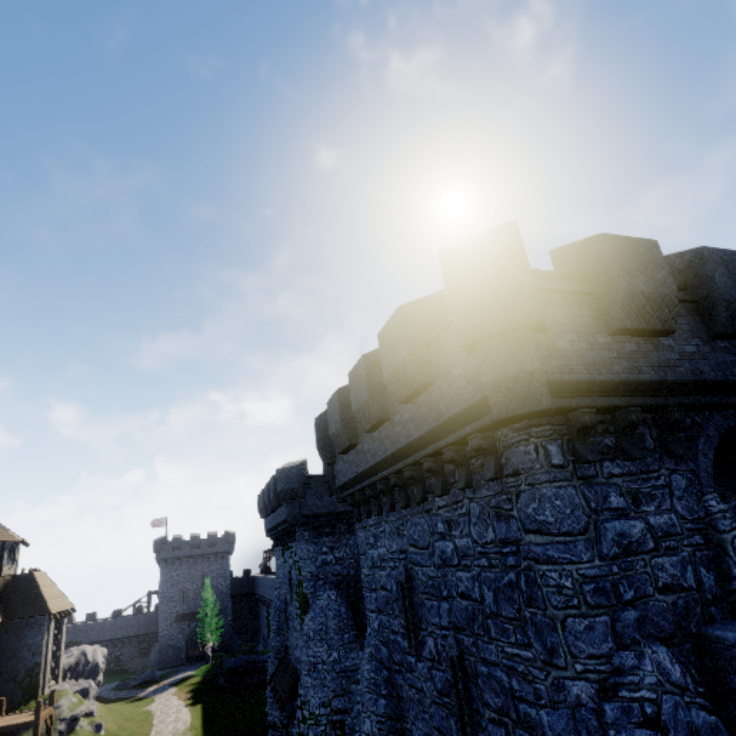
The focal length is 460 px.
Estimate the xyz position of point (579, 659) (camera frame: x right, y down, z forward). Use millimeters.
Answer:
(3028, 4191, 6442)

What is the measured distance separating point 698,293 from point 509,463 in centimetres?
534

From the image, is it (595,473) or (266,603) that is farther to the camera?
(266,603)

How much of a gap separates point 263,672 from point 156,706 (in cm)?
1078

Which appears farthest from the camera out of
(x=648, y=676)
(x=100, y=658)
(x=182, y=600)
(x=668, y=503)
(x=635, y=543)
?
(x=182, y=600)

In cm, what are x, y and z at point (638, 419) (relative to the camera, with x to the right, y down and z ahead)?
(455, 89, 786)

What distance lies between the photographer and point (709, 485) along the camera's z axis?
8.22m

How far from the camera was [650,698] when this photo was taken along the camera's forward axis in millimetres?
6033

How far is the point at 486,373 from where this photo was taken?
24.7 feet

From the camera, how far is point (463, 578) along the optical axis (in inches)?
360

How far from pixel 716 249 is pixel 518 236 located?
480 cm

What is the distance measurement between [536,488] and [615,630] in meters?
2.22

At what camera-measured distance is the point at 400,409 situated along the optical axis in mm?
10972

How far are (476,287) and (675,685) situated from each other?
635 cm

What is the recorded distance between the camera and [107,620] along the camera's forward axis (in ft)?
204

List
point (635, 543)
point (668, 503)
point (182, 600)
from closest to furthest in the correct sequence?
point (635, 543) → point (668, 503) → point (182, 600)

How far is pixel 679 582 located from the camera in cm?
727

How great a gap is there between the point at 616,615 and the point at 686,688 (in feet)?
3.84

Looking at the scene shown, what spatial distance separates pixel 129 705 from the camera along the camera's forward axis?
140 ft

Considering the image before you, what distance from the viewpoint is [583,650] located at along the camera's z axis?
6.42 metres

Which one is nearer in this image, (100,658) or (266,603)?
(100,658)

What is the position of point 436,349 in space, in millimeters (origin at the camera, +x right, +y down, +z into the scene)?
(1384, -353, 9390)

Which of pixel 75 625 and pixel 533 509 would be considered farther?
pixel 75 625
